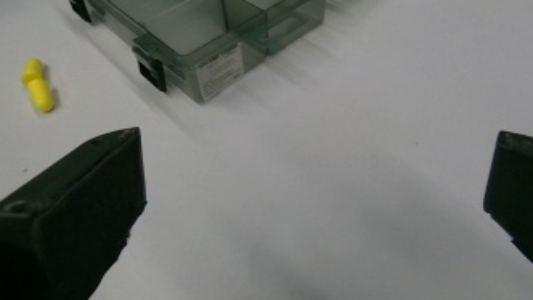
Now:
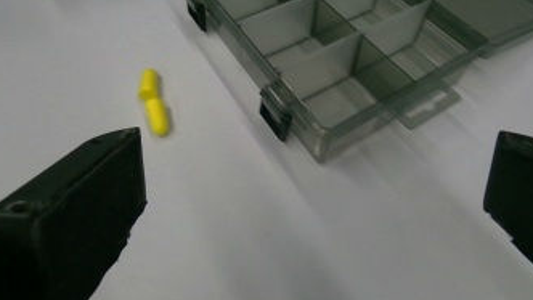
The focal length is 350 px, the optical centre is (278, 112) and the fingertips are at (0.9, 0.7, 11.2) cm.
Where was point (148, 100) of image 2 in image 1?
[30, 81]
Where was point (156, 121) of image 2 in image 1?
[39, 98]
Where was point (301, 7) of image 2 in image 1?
out of view
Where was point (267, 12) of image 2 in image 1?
out of view
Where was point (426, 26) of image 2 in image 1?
out of view
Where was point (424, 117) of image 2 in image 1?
[277, 38]
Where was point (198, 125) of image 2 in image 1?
[84, 98]
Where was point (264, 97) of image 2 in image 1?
[137, 54]
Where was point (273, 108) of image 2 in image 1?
[145, 59]
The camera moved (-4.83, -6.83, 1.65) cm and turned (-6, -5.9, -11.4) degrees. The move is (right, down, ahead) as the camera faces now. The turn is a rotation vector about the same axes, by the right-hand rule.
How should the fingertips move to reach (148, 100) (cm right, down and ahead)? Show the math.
Same point in image 1: (30, 81)
Lens distortion: small
Without the rotation = (30, 81) rotated by (6, 5.9, 11.4) degrees = (90, 4)
Parallax in y = 4 - 100 = -96 px
Pixels from centre = 4 - 112 = -108 px
Depth = (focal length × move down - pixels from centre × move ahead) / parallax = (350 × (-6.83) - (-108) × 1.65) / (-96) = (-2390.5 - (-178.2)) / (-96) = -2212.3 / (-96) = 23.0 cm
Right of the camera = (x - centre x) × depth / focal length = (148 - 278) × 23.0 / 350 = -8.5 cm
Down from the camera = (y - centre y) × depth / focal length = (100 - 112) × 23.0 / 350 = -0.8 cm
From the fingertips = (right, down, depth) - fingertips = (-8.5, -0.8, 23.0) - (0.9, 0.7, 11.2) = (-9.4, -1.5, 11.8) cm
Is that point where the fingertips would close? no
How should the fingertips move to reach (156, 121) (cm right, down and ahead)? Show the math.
Same point in image 1: (39, 98)
Lens distortion: small
Without the rotation = (39, 98) rotated by (6, 5.9, 11.4) degrees = (96, 22)
Parallax in y = 22 - 121 = -99 px
Pixels from centre = 22 - 112 = -90 px
Depth = (focal length × move down - pixels from centre × move ahead) / parallax = (350 × (-6.83) - (-90) × 1.65) / (-99) = (-2390.5 - (-148.5)) / (-99) = -2242 / (-99) = 22.6 cm
Right of the camera = (x - centre x) × depth / focal length = (156 - 278) × 22.6 / 350 = -7.9 cm
Down from the camera = (y - centre y) × depth / focal length = (121 - 112) × 22.6 / 350 = 0.6 cm
From the fingertips = (right, down, depth) - fingertips = (-7.9, 0.6, 22.6) - (0.9, 0.7, 11.2) = (-8.8, -0.1, 11.4) cm
Is that point where the fingertips would close? no
